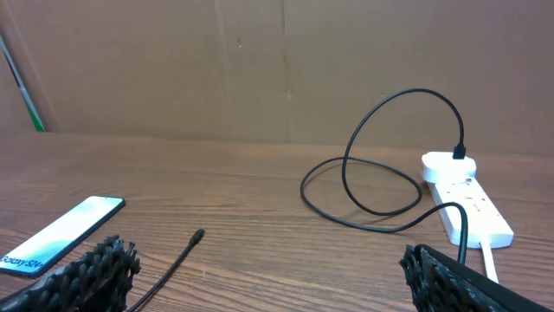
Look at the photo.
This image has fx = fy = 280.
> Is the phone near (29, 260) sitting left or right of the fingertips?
Left.
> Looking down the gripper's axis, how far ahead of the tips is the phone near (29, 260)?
About 19.0 cm.
